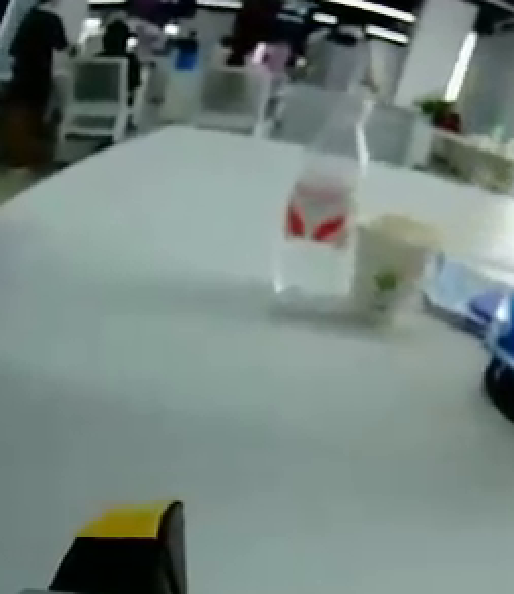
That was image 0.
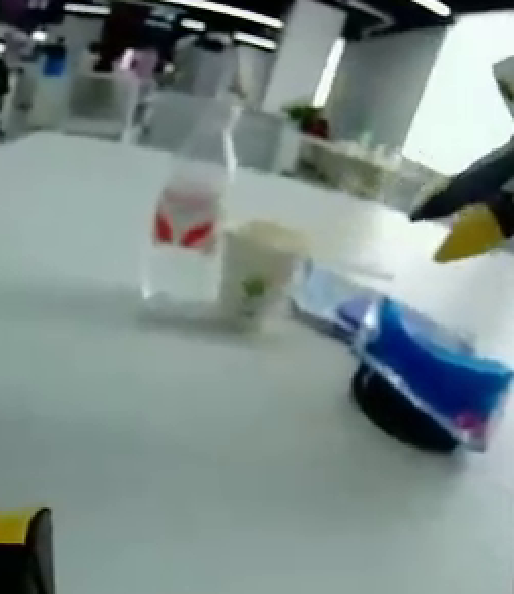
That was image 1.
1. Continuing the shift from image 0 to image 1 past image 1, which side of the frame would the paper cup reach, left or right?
left
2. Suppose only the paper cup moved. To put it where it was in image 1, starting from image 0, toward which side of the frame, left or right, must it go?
left
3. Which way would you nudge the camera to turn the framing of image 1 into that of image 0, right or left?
left
